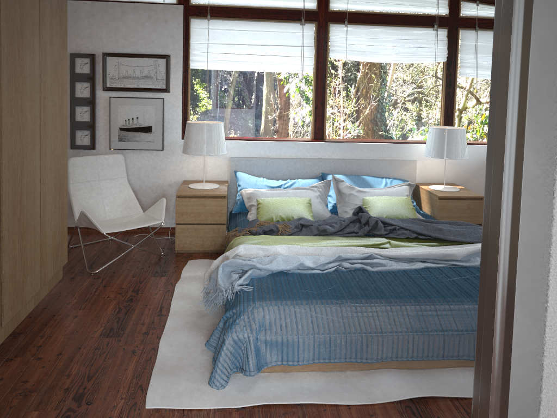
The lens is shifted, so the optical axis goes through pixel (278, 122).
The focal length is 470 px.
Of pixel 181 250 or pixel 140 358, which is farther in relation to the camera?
pixel 181 250

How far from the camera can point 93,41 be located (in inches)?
175

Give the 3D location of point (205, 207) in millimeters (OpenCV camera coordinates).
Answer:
(-619, 712, 4016)

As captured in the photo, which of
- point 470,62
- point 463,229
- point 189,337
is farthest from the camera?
point 470,62

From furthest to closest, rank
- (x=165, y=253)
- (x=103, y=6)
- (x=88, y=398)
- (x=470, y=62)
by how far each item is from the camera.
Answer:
(x=470, y=62), (x=103, y=6), (x=165, y=253), (x=88, y=398)

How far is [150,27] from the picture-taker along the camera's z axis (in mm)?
4492

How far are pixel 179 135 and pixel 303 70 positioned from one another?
1.38 metres

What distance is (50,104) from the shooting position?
2.81 m

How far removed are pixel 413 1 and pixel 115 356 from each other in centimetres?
405

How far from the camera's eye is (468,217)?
4.23m

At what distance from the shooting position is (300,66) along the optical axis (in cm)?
473

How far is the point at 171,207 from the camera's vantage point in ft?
15.2

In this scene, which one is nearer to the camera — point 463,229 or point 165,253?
point 463,229

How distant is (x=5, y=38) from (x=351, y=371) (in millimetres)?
2335

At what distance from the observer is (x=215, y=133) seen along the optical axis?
416 centimetres

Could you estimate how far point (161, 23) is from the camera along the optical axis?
4.50m

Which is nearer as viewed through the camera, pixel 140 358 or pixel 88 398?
pixel 88 398

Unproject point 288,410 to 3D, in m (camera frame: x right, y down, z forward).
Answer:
(0.04, 1.26, 2.09)

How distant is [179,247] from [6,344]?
5.25 feet

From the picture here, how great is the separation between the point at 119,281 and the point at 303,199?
1562 mm

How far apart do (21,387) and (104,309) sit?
0.80 metres

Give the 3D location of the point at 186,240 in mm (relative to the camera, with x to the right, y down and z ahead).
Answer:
(-776, 999, 4021)

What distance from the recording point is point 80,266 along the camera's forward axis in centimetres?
367
